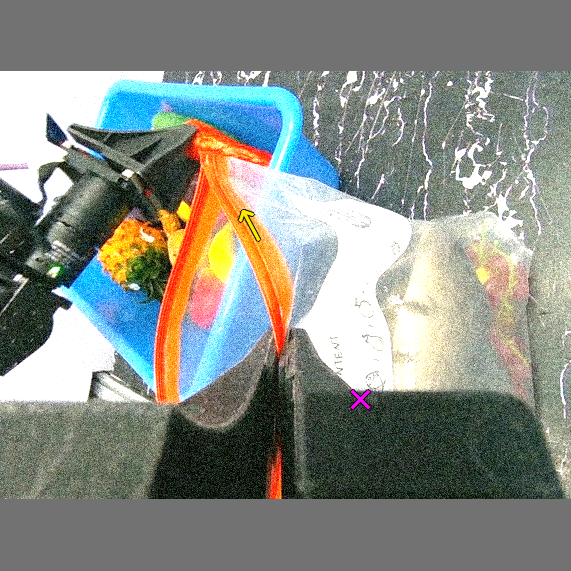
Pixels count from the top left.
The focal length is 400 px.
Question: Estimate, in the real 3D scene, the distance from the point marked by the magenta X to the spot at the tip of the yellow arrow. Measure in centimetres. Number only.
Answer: 13.5

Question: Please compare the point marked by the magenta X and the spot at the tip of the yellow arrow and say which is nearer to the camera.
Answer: point marked by the magenta X

